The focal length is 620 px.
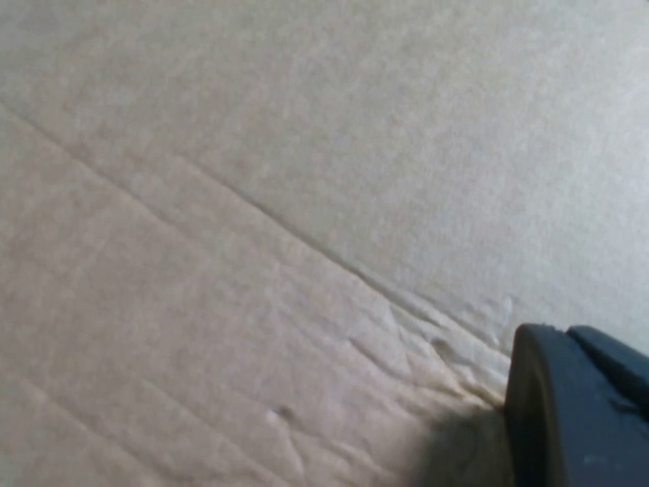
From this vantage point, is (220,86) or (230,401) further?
(220,86)

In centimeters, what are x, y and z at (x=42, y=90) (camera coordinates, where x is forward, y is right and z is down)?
(13.3, -6.1, -3.4)

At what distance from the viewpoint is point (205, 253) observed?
0.124 meters

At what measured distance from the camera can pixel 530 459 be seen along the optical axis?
102 millimetres

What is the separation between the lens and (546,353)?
104 millimetres

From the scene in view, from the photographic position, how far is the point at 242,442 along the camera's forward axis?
0.363 feet

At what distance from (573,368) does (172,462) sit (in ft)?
0.227

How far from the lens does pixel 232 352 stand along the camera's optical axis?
0.117 metres

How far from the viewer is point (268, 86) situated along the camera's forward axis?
143mm

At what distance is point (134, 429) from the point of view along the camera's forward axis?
109 mm

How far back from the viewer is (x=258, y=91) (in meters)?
0.142

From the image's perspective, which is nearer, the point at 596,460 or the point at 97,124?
the point at 596,460

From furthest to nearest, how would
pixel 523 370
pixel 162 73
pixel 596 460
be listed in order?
pixel 162 73, pixel 523 370, pixel 596 460

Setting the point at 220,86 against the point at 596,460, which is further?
the point at 220,86

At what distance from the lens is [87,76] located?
13.6 cm

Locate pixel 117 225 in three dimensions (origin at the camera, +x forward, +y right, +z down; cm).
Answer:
(12.3, -4.2, -0.5)

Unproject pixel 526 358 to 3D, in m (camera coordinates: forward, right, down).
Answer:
(0.108, 0.035, 0.019)

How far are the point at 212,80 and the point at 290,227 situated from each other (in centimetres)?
4.0

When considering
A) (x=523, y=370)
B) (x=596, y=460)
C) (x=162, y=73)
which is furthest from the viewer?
(x=162, y=73)

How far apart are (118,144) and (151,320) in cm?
4.0

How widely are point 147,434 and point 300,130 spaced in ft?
0.234

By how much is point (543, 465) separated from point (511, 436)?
0.061 ft

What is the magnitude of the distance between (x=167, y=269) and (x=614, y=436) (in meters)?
0.082
